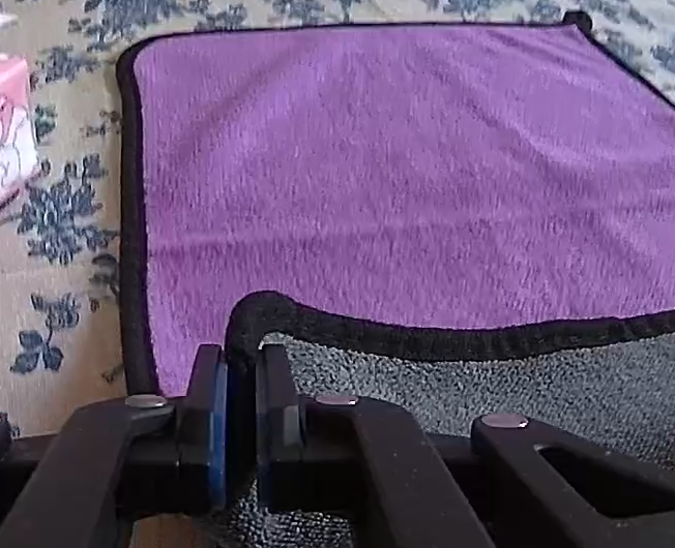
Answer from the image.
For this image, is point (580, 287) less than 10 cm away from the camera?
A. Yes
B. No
B
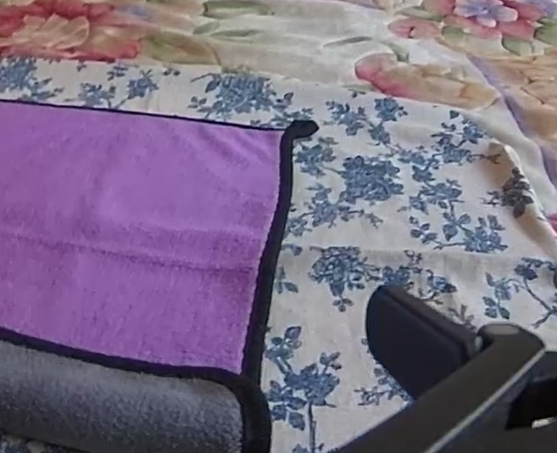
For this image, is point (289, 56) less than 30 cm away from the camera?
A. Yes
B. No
B
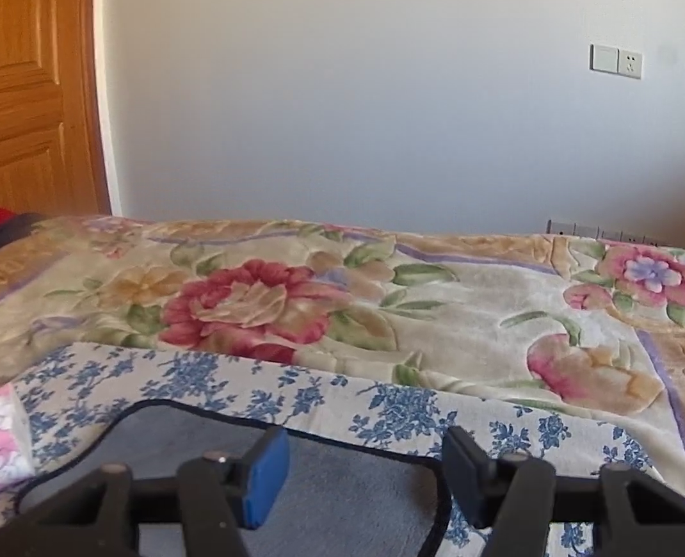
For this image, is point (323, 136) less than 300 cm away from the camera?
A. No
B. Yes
B
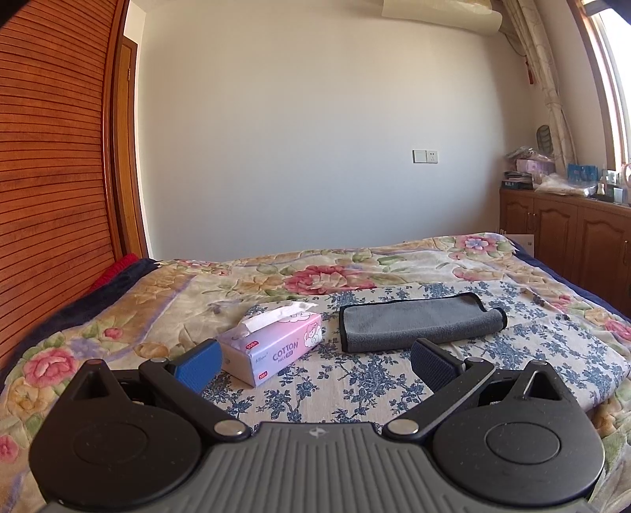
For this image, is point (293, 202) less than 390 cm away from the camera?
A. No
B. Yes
B
